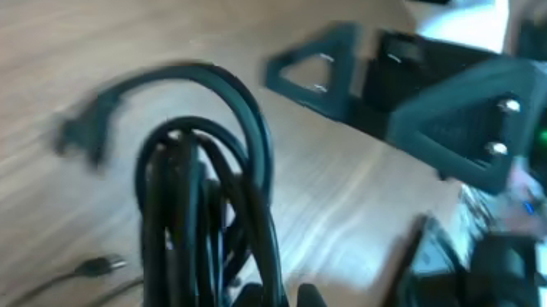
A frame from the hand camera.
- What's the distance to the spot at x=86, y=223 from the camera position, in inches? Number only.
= 13.7
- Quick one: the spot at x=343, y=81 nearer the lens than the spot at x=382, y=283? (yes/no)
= Yes.
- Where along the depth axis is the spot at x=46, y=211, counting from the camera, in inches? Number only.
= 13.1
